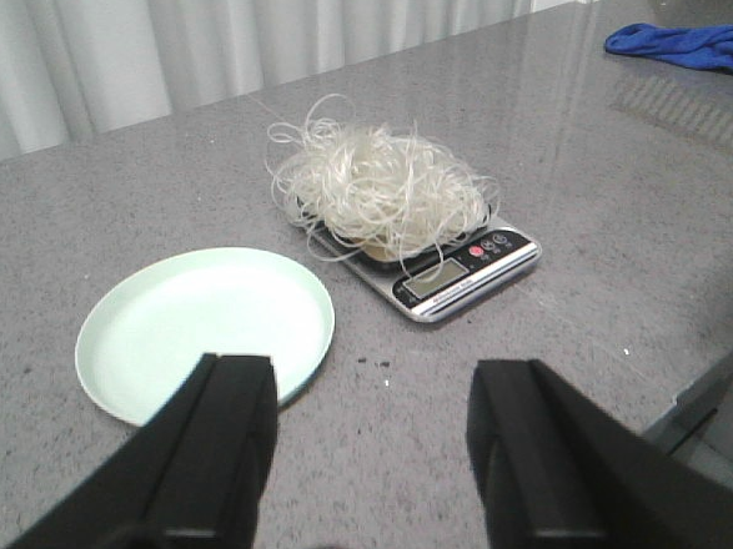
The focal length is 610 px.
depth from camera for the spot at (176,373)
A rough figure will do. The camera is 44 cm from the spot at (176,373).
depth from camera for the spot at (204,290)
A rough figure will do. The camera is 51 cm from the spot at (204,290).
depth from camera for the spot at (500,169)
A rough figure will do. The camera is 67 cm from the spot at (500,169).
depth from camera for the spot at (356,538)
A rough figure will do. The camera is 35 cm from the spot at (356,538).
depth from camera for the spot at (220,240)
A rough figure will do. The camera is 57 cm from the spot at (220,240).
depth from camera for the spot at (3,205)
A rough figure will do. The camera is 62 cm from the spot at (3,205).
